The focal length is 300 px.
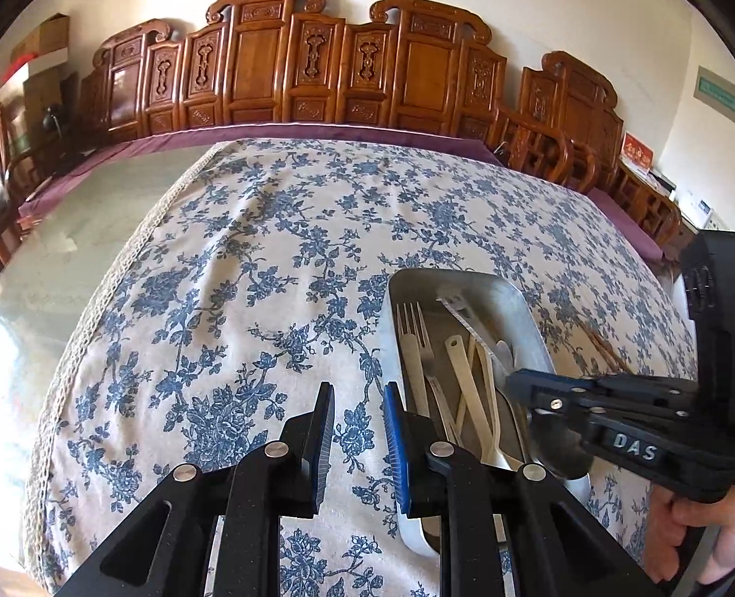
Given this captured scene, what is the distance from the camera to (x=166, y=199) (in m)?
0.381

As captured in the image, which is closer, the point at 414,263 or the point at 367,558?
the point at 367,558

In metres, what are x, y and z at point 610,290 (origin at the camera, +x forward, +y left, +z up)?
(0.379, -0.396, 0.020)

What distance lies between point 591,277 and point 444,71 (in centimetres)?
110.7

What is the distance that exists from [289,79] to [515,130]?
0.936m

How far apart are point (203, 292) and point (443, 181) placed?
1.442ft

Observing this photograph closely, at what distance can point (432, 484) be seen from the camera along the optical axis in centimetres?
6.8

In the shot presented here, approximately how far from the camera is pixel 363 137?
0.981 meters

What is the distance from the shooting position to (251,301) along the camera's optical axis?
0.886 ft

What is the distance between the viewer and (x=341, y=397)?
21.8 centimetres

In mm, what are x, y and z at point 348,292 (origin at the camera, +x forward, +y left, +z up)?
(293, 19, 6)

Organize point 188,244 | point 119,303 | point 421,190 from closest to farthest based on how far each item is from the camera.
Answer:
point 119,303 → point 188,244 → point 421,190

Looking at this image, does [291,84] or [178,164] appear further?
[291,84]

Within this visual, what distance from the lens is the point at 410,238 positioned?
368 millimetres

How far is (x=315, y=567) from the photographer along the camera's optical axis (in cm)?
13.0

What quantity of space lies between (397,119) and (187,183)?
3.270 ft

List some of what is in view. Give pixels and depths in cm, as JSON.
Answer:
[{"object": "metal tray", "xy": [524, 306], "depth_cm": 23.8}, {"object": "fork", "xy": [418, 324], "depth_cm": 26.1}]

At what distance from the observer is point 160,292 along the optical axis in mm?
262
